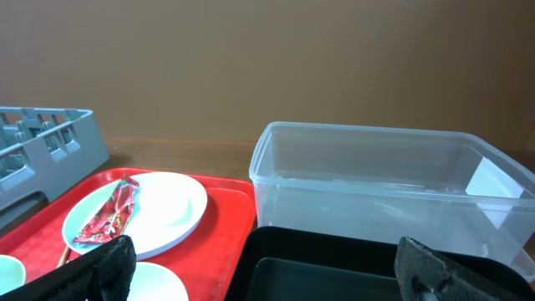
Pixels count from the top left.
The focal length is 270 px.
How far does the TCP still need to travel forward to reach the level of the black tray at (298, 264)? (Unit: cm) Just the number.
16
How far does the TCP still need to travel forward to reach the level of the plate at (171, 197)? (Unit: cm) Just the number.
28
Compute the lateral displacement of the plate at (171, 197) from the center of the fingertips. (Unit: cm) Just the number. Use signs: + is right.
-15
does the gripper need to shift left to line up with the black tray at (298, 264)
no
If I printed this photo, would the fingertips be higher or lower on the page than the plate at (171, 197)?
lower
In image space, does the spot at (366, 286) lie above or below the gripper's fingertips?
below
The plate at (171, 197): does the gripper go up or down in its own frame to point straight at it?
down
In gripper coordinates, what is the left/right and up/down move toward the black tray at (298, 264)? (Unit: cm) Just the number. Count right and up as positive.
(4, -18)
